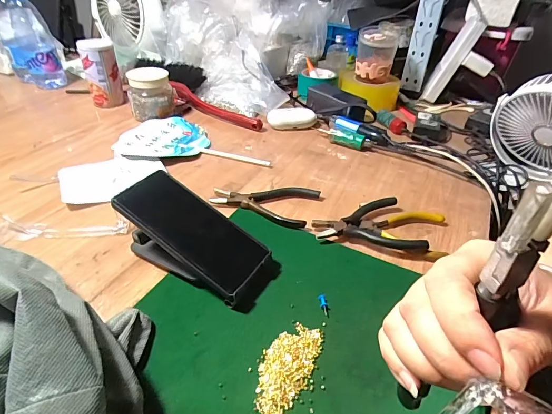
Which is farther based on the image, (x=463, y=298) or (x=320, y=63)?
(x=320, y=63)

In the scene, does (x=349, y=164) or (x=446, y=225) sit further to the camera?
(x=349, y=164)

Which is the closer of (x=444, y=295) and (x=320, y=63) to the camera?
(x=444, y=295)

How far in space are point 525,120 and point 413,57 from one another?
1.159 feet

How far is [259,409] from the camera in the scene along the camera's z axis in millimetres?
275

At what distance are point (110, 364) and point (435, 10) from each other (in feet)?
2.753

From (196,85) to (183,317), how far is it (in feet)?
2.018

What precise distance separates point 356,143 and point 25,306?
0.523 meters

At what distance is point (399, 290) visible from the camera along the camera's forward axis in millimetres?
369

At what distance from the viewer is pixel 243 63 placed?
72.0 cm

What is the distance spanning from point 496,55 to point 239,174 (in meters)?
0.666

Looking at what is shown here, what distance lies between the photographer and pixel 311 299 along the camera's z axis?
14.17 inches

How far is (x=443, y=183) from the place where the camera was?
55.1 centimetres

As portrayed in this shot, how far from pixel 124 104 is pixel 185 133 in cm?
20.2

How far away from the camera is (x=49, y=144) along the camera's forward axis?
0.602 metres

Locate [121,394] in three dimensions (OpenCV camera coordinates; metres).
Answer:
(-0.106, 0.129, 0.241)

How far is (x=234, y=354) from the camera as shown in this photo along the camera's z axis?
0.310 meters

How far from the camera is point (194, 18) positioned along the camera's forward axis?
798mm

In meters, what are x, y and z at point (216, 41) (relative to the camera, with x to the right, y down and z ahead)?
(-0.131, -0.364, 0.772)

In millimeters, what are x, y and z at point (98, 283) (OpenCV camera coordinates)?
(-188, 81, 372)

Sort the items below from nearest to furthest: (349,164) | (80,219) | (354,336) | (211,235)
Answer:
(354,336)
(211,235)
(80,219)
(349,164)

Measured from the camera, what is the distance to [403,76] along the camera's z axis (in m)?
0.813

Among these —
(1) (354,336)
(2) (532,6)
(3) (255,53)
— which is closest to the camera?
(1) (354,336)
